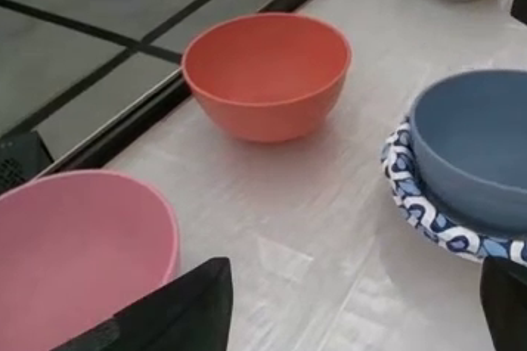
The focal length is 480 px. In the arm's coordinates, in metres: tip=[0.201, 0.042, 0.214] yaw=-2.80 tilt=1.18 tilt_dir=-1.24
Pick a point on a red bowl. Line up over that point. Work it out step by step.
Red bowl: at (264, 65)
Where the gripper would land: below the image
Gap right in the image ≈ -0.057 m
Gap up in the image ≈ 0.384 m
Image right, in the arm's axes = (cos(yaw), sin(yaw)) = (cos(-2.80), sin(-2.80)) = (-0.942, -0.335)
Image up, in the arm's axes = (-sin(yaw), cos(yaw)) = (0.335, -0.942)
Move = gap right × image right + gap up × image up = -0.057 × (-0.942, -0.335) + 0.384 × (0.335, -0.942) = (0.182, -0.343) m
Target = tip + move = (0.201, 0.042) + (0.182, -0.343) = (0.383, -0.301) m
Length of the move = √(0.182² + (-0.343)²) = 0.388 m
Lined up before moving (within 0.02 m)? 0.388 ≥ 0.02, so no
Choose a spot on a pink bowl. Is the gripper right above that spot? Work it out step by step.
Pink bowl: at (61, 252)
Where the gripper would land: below the image
Gap right in the image ≈ -0.186 m
Gap up in the image ≈ 0.154 m
Image right, in the arm's axes = (cos(yaw), sin(yaw)) = (cos(-2.80), sin(-2.80)) = (-0.942, -0.335)
Image up, in the arm's axes = (-sin(yaw), cos(yaw)) = (0.335, -0.942)
Move = gap right × image right + gap up × image up = -0.186 × (-0.942, -0.335) + 0.154 × (0.335, -0.942) = (0.227, -0.083) m
Target = tip + move = (0.201, 0.042) + (0.227, -0.083) = (0.428, -0.041) m
Length of the move = √(0.227² + (-0.083)²) = 0.242 m
Lined up (within 0.02 m)? 0.242 ≥ 0.02, so no
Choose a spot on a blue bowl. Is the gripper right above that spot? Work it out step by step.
Blue bowl: at (520, 168)
Where the gripper would land: below the image
Gap right in the image ≈ 0.158 m
Gap up in the image ≈ 0.227 m
Image right, in the arm's axes = (cos(yaw), sin(yaw)) = (cos(-2.80), sin(-2.80)) = (-0.942, -0.335)
Image up, in the arm's axes = (-sin(yaw), cos(yaw)) = (0.335, -0.942)
Move = gap right × image right + gap up × image up = 0.158 × (-0.942, -0.335) + 0.227 × (0.335, -0.942) = (-0.073, -0.267) m
Target = tip + move = (0.201, 0.042) + (-0.073, -0.267) = (0.128, -0.225) m
Length of the move = √((-0.073)² + (-0.267)²) = 0.277 m
Lined up (within 0.02 m)? 0.277 ≥ 0.02, so no
